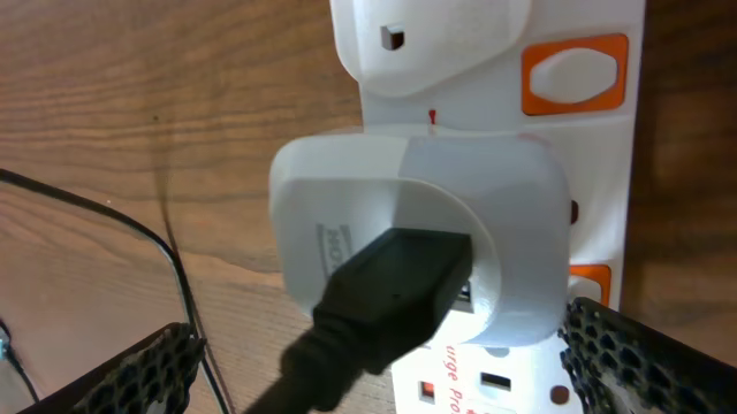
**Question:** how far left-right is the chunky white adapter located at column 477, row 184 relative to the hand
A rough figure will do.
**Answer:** 0.02 m to the right, more or less.

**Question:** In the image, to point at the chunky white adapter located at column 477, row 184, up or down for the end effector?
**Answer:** Move up in the image.

